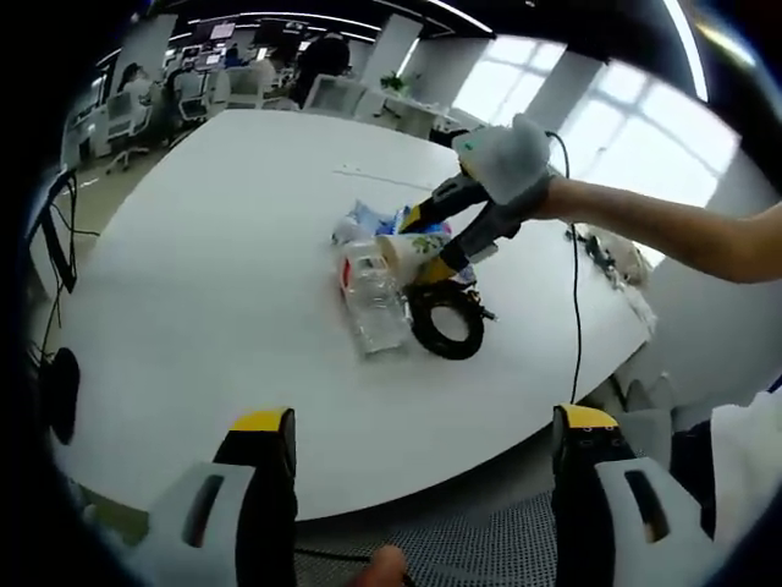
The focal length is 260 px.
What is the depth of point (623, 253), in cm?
120.0
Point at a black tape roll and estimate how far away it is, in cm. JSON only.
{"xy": [424, 299], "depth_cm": 33.8}
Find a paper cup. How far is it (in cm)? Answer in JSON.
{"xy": [406, 251], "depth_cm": 27.8}
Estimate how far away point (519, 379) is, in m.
0.324
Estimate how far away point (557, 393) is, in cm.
33.5
